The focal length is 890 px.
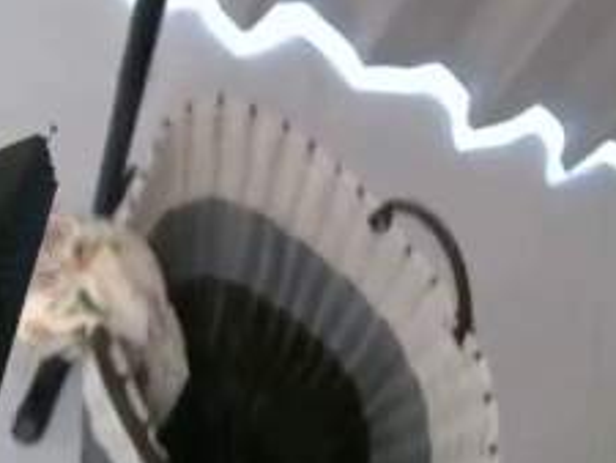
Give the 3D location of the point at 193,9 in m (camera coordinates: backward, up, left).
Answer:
(-1.471, 0.374, 0.192)

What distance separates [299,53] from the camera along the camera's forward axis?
151.1cm

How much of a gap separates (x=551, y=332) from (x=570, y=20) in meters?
0.500

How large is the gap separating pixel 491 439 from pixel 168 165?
39.5 cm

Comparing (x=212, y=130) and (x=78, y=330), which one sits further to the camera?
(x=212, y=130)

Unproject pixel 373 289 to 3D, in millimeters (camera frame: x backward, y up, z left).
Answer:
(-938, -59, -69)

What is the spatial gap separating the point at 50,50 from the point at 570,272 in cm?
92.6

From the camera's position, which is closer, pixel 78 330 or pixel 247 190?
pixel 78 330

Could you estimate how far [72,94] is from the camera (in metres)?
1.341

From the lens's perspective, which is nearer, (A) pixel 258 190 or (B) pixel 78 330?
(B) pixel 78 330

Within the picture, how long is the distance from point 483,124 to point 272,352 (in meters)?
0.660

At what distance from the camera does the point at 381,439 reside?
40.45 inches

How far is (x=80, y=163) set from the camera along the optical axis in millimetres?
1295

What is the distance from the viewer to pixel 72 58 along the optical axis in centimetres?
136.5

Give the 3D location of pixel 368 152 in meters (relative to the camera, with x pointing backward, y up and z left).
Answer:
(-1.475, 0.135, -0.101)

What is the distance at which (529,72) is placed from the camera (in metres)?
1.468

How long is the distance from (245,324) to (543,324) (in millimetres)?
556

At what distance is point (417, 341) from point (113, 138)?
0.363 meters

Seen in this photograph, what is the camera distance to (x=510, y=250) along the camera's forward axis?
1.488m

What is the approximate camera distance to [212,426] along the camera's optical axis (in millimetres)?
1165

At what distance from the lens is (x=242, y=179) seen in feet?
3.141
